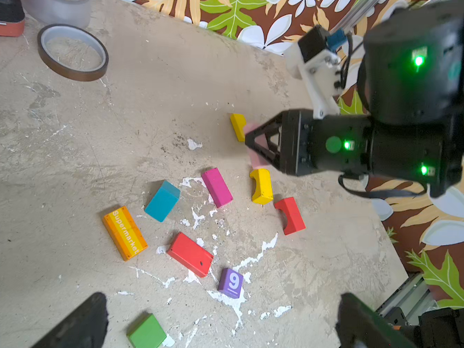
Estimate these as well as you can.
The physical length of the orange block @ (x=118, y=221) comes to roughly 2 inches.
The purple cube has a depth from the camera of 13 inches.
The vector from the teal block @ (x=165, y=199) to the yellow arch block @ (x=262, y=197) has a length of 7 inches.
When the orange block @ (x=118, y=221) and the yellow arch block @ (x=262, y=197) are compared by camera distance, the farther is the yellow arch block.
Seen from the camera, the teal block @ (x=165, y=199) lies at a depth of 13 inches.
